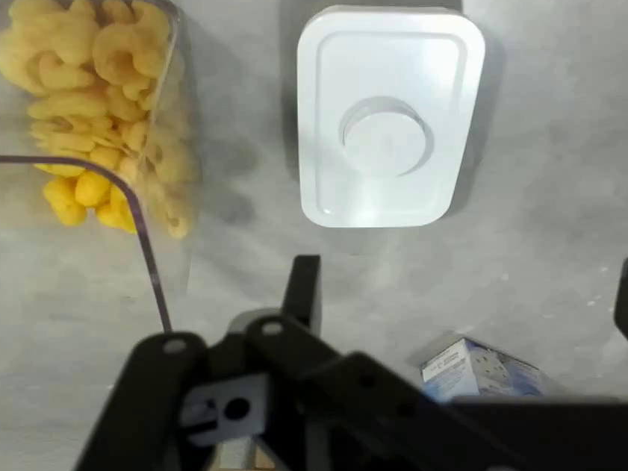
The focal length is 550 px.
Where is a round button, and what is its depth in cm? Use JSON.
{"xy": [386, 141], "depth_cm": 33.3}
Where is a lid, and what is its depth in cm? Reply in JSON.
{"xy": [389, 59], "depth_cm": 30.4}
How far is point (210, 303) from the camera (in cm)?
49.1
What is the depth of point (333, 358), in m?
0.100
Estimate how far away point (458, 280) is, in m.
0.495
